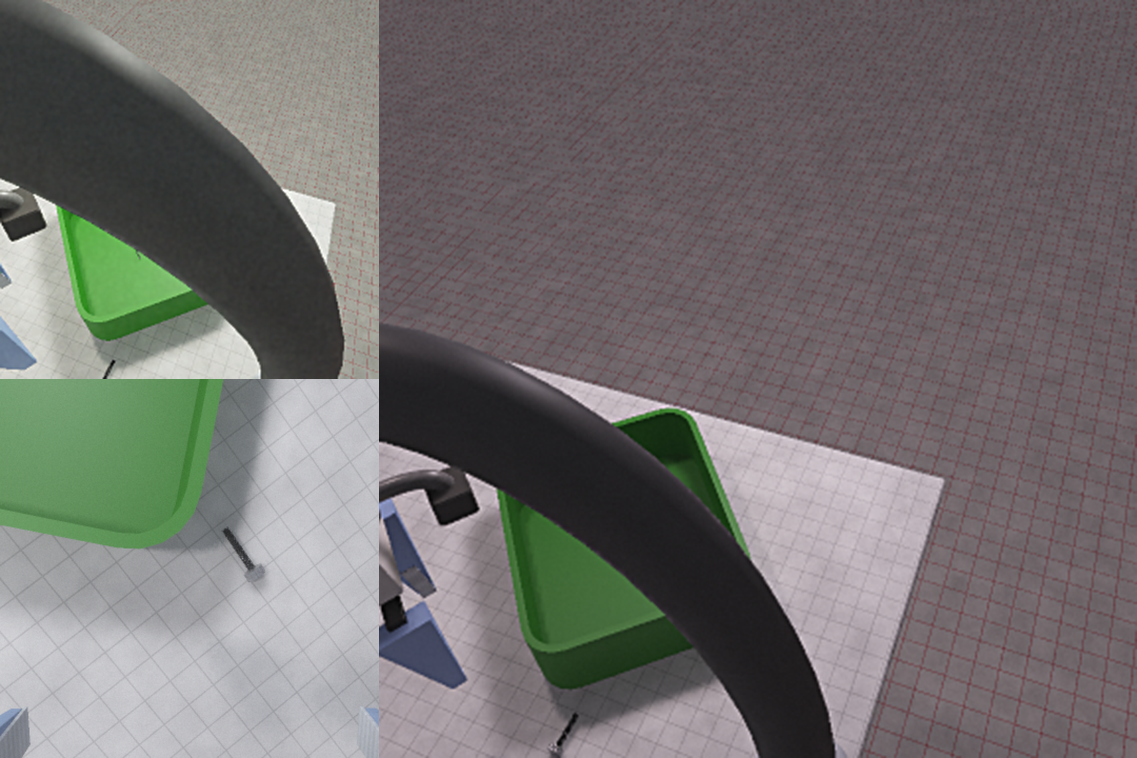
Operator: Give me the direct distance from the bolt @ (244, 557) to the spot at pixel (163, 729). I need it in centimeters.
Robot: The estimated distance from the spot at pixel (163, 729) to the bolt @ (244, 557) is 13.2 cm.
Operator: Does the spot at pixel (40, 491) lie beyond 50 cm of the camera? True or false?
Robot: False.
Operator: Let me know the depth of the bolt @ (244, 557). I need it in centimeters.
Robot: From where the picture was taken, the bolt @ (244, 557) is about 28.3 cm away.
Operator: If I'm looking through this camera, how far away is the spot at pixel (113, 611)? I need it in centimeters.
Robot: Relative to the camera, the spot at pixel (113, 611) sits at a depth of 28.4 cm.
